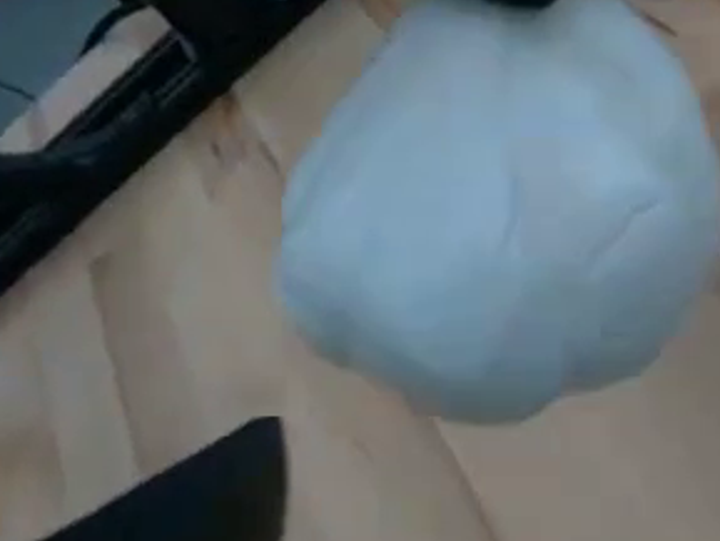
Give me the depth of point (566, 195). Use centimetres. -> 8.8 centimetres.
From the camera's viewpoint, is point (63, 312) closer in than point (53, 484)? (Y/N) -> N.
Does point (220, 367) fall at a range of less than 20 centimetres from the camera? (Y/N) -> N.
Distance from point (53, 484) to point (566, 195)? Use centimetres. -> 41.2 centimetres.
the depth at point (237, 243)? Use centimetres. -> 45.2 centimetres.
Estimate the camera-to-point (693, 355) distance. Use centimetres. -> 27.3 centimetres.
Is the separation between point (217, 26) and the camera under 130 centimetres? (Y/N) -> Y.
